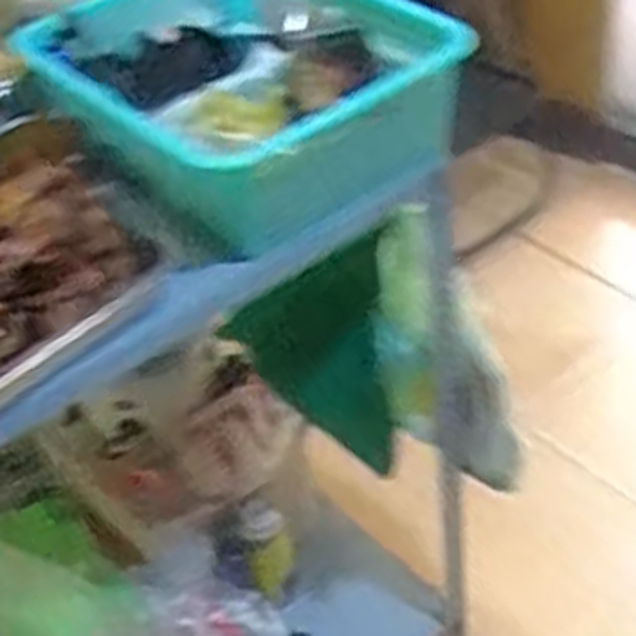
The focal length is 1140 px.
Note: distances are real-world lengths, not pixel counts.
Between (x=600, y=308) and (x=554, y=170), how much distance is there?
1.958 feet

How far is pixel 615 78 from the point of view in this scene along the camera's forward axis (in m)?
2.58

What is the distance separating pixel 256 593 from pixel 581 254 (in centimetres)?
114.1

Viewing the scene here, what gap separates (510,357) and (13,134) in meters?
1.14

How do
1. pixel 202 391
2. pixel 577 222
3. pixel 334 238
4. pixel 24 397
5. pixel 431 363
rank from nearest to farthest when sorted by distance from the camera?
1. pixel 24 397
2. pixel 334 238
3. pixel 431 363
4. pixel 202 391
5. pixel 577 222

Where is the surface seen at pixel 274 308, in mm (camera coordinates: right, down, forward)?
(-54, -11, 1443)

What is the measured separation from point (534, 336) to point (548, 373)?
76 mm

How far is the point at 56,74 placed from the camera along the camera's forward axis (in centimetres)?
119.2

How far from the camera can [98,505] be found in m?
1.60

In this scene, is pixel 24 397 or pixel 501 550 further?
pixel 501 550

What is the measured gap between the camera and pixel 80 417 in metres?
1.58

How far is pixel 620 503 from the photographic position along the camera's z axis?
6.309ft

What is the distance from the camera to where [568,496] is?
1.93 m

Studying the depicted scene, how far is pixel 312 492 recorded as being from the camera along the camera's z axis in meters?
1.57

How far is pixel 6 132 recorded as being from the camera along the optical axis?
1.18 meters

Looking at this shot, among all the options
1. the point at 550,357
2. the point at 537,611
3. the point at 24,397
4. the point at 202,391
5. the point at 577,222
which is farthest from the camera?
the point at 577,222

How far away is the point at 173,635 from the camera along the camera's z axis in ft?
4.72

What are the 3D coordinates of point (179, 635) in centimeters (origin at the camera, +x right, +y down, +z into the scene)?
(-17.9, 40.8, 144.2)

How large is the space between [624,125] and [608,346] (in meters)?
0.71

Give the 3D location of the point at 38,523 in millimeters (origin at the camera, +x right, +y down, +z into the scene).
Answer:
(-396, 292, 1613)

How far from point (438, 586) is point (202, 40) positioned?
0.81 meters

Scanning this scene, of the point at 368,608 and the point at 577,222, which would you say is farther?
the point at 577,222

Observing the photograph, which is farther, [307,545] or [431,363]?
[307,545]
